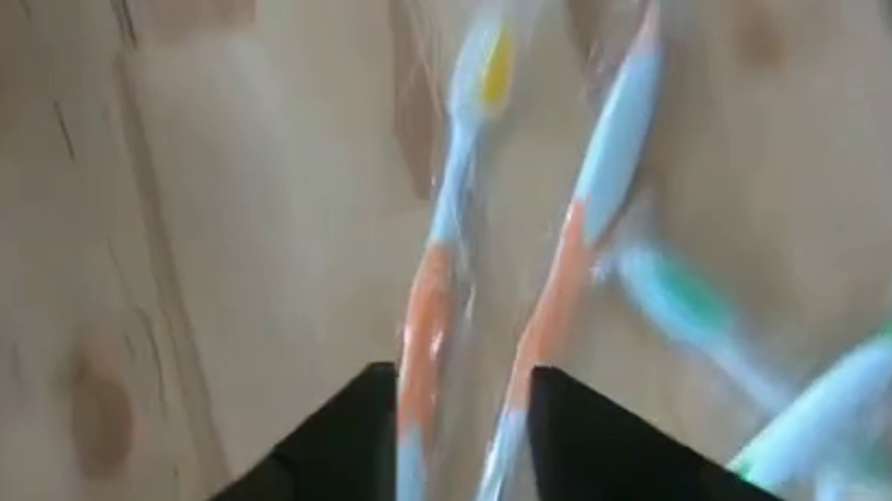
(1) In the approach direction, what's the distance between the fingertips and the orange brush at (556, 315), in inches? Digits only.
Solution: 3.2
